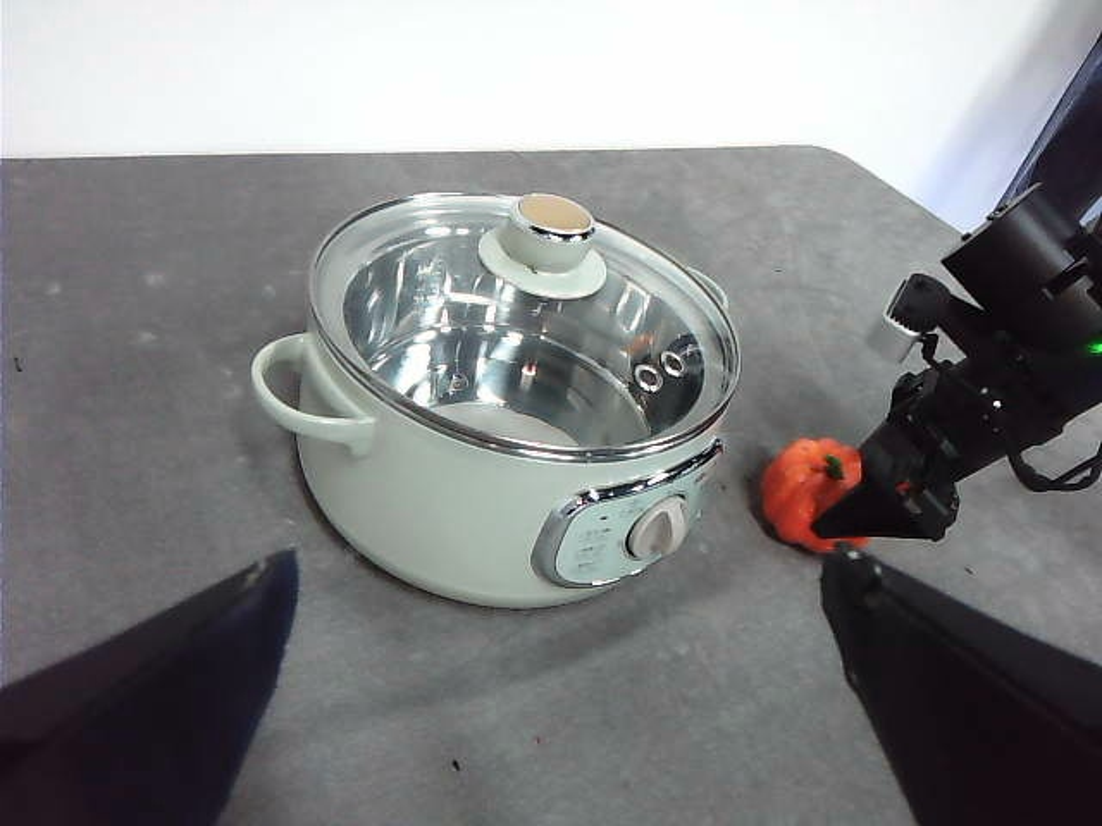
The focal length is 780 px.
The pumpkin is the target. Which way does the pot at x=433, y=499 have to move in the image to reach it, right or left? Right
Which horizontal direction does the pumpkin take toward the lid in this image, right or left? Left
When the lid is moved to the pumpkin, is the motion up or down in the image? Down
Is the measured width of the pot at x=433, y=499 below 100 millimetres? Nope
Which direction in the image, down or up, should the lid be moved toward the pot at x=433, y=499? Down
